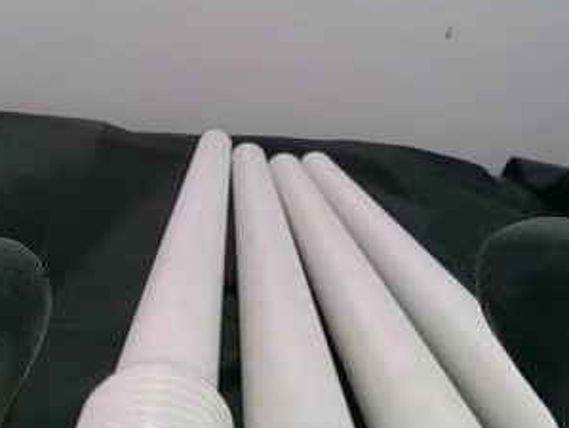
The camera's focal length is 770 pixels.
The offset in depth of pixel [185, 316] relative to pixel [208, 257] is -7 centimeters.
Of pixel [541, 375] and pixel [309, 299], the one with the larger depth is pixel [309, 299].
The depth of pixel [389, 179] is 58 centimeters.
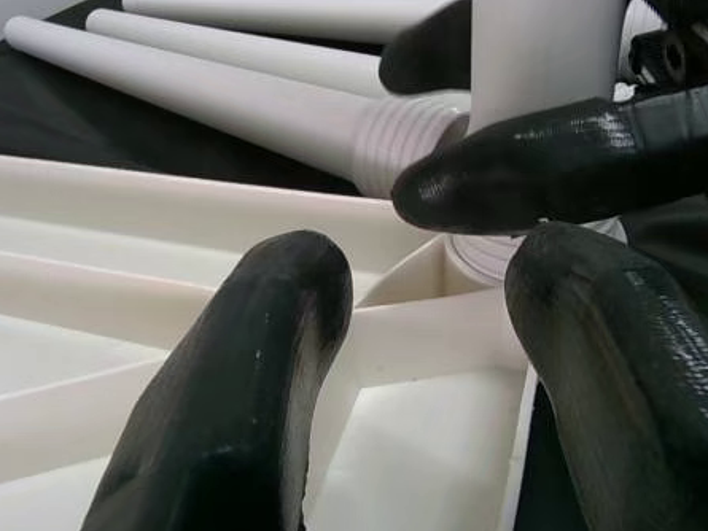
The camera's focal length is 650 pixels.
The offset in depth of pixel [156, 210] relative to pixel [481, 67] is 10 centimeters.
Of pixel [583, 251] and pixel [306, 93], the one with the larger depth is pixel [306, 93].
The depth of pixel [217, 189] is 24 centimeters.
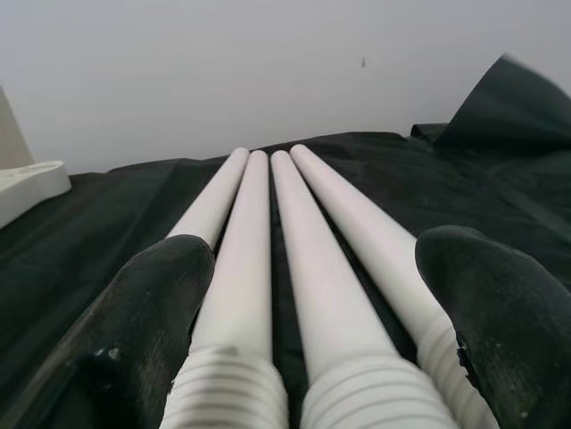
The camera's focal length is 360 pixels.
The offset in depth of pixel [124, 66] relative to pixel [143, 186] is 11 centimeters.
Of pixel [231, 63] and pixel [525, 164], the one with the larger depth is pixel [231, 63].
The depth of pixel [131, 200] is 38 centimeters.
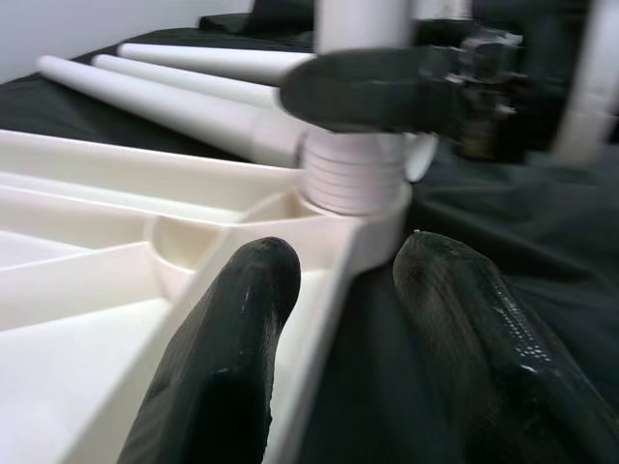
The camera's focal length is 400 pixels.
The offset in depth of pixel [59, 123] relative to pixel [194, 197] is 10 centimeters.
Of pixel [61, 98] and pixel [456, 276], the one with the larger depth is pixel [61, 98].
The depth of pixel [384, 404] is 12 centimeters.
